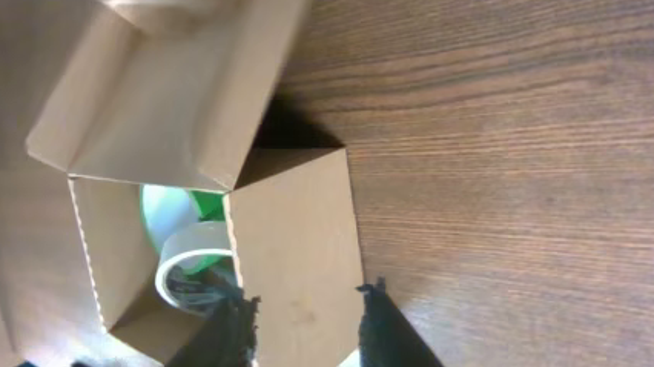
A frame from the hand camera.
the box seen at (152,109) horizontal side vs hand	Left.
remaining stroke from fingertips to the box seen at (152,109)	0.239 metres.
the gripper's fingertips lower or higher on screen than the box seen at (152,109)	Lower.
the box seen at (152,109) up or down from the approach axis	Down.
